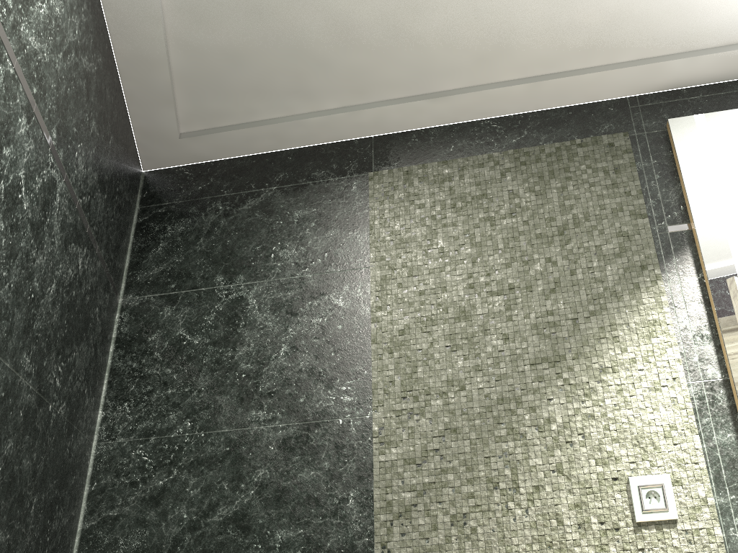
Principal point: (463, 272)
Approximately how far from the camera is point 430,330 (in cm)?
224

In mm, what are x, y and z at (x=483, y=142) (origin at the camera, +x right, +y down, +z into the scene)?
(83, -523, 2537)

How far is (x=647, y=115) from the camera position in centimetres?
247

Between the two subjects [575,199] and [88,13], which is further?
[575,199]

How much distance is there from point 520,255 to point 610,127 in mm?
647

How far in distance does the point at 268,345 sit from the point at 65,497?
0.77 metres

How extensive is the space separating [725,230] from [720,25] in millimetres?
742

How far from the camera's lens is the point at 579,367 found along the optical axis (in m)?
2.10

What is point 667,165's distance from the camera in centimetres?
236

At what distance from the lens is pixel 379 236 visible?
2.43 meters

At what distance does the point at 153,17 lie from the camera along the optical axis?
202 centimetres

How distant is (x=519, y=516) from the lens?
1936mm

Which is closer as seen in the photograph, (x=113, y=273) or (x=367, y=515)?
(x=367, y=515)

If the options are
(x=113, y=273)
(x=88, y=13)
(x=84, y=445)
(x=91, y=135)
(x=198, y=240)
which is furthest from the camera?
(x=198, y=240)

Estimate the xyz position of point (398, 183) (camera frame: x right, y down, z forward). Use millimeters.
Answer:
(-258, -355, 2519)

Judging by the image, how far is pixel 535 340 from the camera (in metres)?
2.16

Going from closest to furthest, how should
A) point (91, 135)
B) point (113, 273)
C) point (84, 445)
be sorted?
point (91, 135) < point (84, 445) < point (113, 273)

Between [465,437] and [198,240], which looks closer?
[465,437]

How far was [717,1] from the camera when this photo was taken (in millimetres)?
2147

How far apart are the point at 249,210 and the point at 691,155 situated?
5.73 feet

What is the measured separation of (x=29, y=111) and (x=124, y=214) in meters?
1.08

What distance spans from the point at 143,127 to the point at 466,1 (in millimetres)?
1390

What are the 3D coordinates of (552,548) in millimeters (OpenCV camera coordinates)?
(266, 830, 1889)
